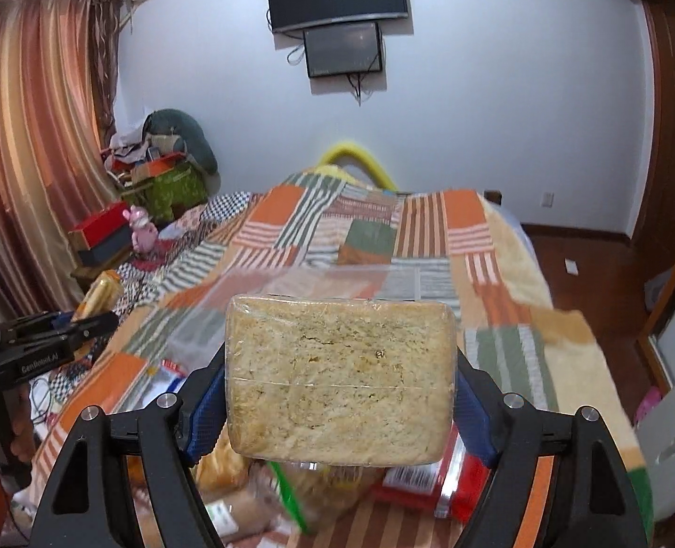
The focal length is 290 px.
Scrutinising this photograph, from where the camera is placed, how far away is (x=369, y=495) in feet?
0.556

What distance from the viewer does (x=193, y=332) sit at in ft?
0.972

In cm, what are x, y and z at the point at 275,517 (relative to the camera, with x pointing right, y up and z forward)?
(-4.5, -17.7, 15.3)

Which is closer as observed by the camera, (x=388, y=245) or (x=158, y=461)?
(x=158, y=461)

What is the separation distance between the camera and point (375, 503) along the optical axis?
16.7 centimetres

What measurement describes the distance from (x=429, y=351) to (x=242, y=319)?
59mm

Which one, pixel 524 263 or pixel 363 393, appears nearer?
pixel 363 393

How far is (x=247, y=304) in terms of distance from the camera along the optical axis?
3.47 inches

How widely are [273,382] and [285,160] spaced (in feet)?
5.759

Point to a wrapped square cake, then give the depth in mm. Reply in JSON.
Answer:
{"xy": [339, 381], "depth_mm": 83}

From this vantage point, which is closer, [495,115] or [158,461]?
[158,461]

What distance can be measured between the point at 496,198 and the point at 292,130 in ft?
3.895

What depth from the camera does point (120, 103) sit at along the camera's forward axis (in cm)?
147.7

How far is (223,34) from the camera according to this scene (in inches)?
47.40

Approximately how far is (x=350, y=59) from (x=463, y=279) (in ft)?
4.268

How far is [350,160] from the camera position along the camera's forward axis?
1572 millimetres

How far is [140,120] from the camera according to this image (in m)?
1.408

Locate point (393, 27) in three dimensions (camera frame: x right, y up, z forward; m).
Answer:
(0.292, 1.277, 1.087)
